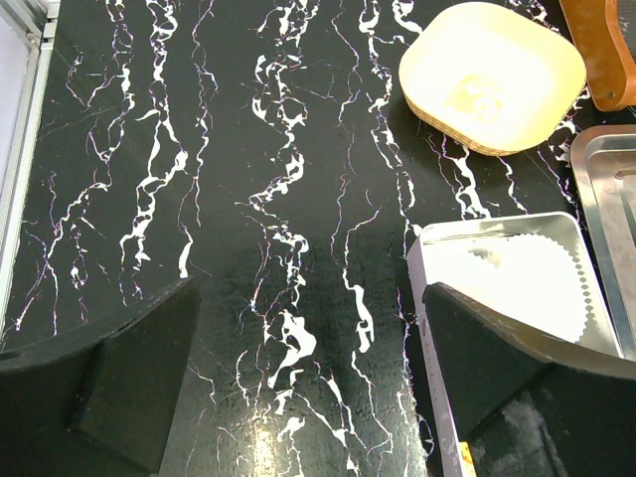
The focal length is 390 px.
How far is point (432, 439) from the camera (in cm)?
27.3
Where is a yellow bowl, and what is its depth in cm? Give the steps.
Location: (489, 77)
Edge pixels: (421, 35), (560, 120)
Apparent size = sqrt((560 - 421)^2 + (120 - 35)^2) = 163 px
Physical size ≈ 14.4 cm
Distance = focal length * physical size / apparent size = 390 * 14.4 / 163 = 34.5 cm
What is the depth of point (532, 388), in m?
0.067
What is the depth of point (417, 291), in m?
0.289
